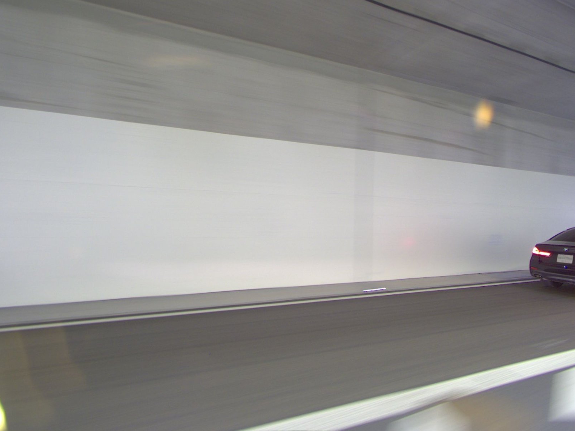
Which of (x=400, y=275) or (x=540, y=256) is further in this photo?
(x=400, y=275)

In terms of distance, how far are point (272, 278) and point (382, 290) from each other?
2349mm

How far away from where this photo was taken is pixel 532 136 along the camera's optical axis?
11.1m

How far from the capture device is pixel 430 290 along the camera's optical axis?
7.60m

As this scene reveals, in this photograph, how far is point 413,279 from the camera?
8.81 m

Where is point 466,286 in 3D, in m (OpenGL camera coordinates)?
(4.15, -1.59, -8.05)

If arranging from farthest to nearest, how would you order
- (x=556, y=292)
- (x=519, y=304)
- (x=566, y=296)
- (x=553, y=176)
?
(x=553, y=176)
(x=556, y=292)
(x=566, y=296)
(x=519, y=304)

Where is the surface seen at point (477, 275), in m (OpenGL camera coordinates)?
(5.21, -1.58, -9.48)

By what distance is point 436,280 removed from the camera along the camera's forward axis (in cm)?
863

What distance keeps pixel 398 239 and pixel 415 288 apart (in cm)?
146

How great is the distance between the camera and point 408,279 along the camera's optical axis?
8767 mm

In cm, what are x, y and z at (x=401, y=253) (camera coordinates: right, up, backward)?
(288, -92, -880)

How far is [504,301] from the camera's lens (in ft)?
21.6

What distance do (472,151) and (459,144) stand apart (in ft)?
1.94

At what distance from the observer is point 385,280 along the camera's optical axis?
8.60 metres

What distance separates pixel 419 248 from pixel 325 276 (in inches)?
112

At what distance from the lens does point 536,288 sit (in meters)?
7.82

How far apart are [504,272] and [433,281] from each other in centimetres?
321

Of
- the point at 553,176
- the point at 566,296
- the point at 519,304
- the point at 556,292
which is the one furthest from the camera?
the point at 553,176

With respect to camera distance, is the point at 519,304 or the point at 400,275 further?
the point at 400,275

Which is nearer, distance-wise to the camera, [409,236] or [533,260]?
[533,260]

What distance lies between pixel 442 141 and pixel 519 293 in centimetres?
418

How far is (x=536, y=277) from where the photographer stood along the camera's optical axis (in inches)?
279
